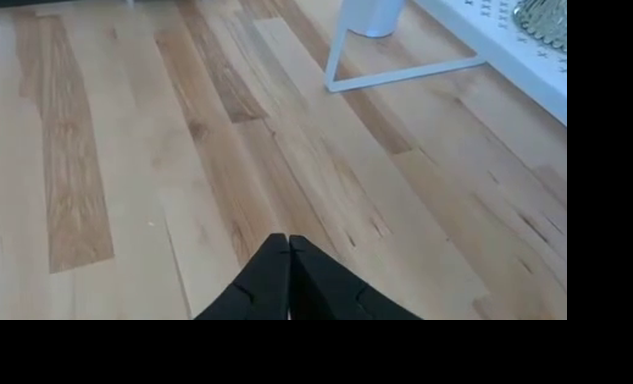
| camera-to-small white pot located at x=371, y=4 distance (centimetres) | 51 |
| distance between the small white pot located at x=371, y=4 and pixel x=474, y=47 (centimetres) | 27 |
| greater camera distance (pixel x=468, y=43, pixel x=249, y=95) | pixel x=249, y=95 |
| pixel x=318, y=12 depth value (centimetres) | 56 |
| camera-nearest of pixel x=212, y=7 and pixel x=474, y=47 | pixel x=474, y=47 |
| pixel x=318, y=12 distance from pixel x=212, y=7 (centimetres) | 15 |
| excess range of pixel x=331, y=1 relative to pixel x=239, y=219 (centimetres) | 27 |
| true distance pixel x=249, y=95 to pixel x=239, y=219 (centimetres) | 16 |
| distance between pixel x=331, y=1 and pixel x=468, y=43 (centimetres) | 36 |
